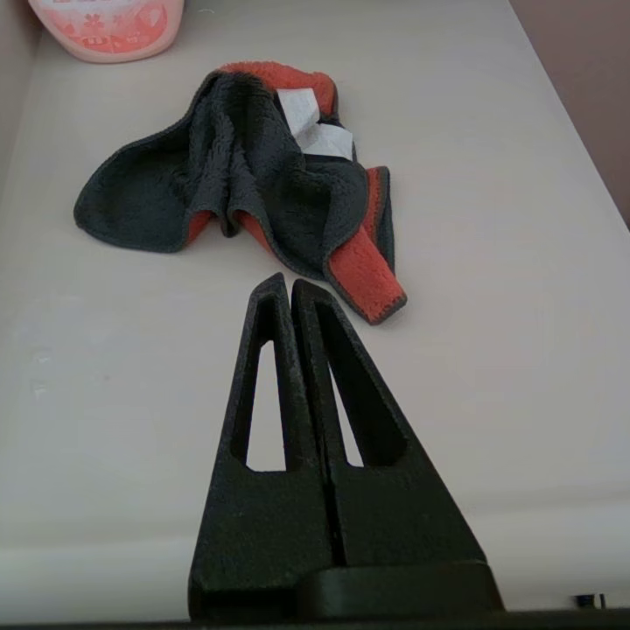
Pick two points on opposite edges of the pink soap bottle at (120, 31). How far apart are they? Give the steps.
True size ≈ 8.5 cm
Endpoints: (50, 31), (176, 31)
Size in the image = 176 − 50 = 126 px
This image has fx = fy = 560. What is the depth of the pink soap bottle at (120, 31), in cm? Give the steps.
Distance = focal length × true size / size in the image = 560 × 8.5 / 126 = 37.8 cm
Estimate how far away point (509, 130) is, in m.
0.361
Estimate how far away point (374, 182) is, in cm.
31.9
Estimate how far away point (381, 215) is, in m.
0.317
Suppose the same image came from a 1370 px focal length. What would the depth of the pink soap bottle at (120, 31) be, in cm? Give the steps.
Distance = focal length × true size / size in the image = 1370 × 8.5 / 126 = 92.4 cm
